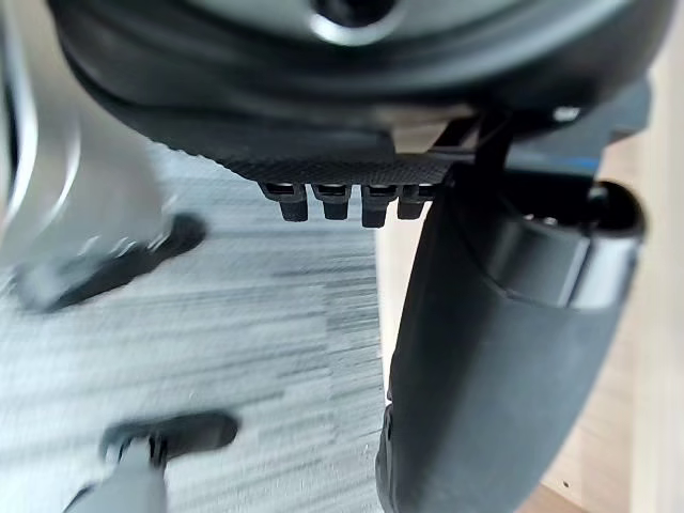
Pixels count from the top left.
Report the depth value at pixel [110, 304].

47.7 cm

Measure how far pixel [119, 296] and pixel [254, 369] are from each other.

23.8 cm

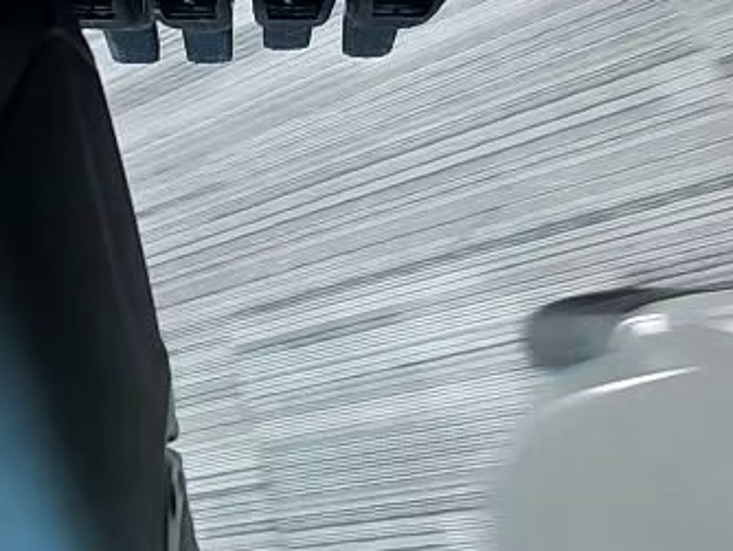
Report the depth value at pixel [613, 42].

54.1 cm

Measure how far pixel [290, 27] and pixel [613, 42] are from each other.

49.1 cm

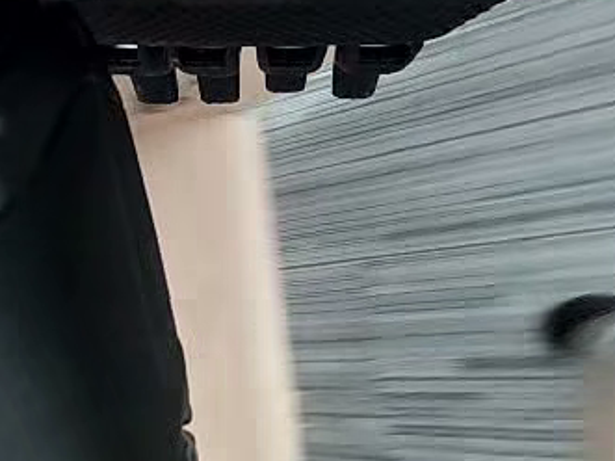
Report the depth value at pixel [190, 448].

8.3 cm

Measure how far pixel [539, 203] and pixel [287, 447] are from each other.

39.3 cm

